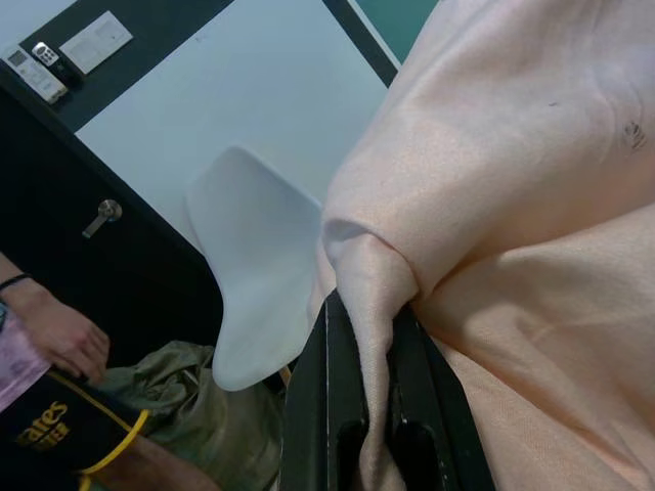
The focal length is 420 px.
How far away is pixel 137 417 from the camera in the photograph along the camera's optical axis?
0.71 m

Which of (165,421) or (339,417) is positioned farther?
(165,421)

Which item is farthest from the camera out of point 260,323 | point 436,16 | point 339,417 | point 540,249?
point 260,323

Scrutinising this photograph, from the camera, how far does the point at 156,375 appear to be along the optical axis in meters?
1.15

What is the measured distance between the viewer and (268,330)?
0.93m

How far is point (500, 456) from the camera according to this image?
8.0 cm

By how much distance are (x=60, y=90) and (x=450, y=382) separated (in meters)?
1.30

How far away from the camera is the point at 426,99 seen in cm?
10.8

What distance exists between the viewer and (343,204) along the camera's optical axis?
94 millimetres

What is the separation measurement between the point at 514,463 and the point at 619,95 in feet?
0.29

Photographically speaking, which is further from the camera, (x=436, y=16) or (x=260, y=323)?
(x=260, y=323)

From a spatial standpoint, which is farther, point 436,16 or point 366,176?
point 436,16

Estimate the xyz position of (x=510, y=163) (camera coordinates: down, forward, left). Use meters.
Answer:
(-0.016, 0.090, -0.040)

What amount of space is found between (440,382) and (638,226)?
0.06 metres

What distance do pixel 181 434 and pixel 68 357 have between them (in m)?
0.51

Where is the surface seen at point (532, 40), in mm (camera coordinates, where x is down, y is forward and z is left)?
(-53, 112, -55)

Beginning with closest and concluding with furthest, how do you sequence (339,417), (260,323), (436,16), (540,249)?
1. (339,417)
2. (540,249)
3. (436,16)
4. (260,323)

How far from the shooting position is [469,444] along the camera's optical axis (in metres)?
0.07

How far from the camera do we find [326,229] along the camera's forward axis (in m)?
0.10

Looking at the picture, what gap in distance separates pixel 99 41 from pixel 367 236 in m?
1.30

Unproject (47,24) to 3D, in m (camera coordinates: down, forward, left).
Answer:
(-0.544, 1.064, 0.707)

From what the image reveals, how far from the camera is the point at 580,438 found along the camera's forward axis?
0.09 metres
